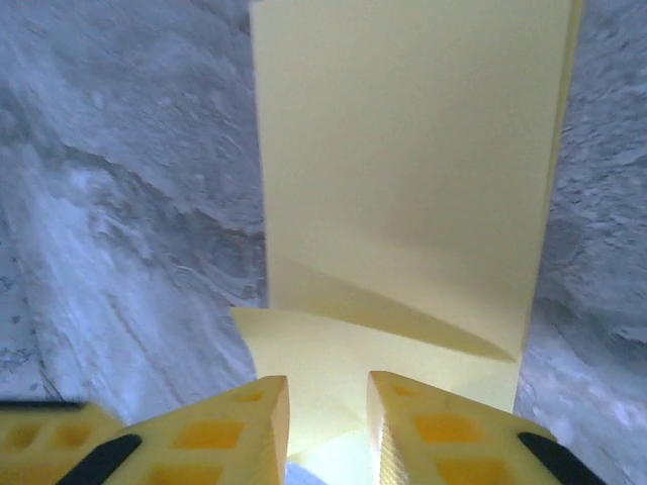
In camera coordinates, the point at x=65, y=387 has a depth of 521 millimeters.
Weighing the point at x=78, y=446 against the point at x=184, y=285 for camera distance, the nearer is the point at x=78, y=446.
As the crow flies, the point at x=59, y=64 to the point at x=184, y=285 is 188 millimeters.
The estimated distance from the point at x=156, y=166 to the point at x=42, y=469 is 151 millimeters.
